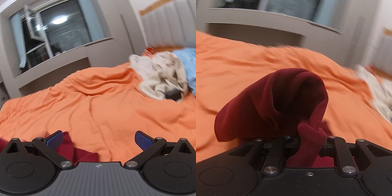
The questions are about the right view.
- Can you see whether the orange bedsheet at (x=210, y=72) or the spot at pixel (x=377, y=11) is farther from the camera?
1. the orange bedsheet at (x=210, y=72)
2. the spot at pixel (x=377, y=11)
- 2.
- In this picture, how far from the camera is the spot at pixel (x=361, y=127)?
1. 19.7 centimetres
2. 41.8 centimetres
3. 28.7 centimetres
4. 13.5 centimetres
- 2.
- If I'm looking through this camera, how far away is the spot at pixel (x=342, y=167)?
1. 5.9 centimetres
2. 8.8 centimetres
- 1.
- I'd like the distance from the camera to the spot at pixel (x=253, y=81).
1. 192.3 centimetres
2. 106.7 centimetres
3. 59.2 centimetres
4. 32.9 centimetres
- 3.
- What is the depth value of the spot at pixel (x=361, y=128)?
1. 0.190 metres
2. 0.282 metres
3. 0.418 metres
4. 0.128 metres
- 3.
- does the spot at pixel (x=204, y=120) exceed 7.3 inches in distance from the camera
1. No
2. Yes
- 2.
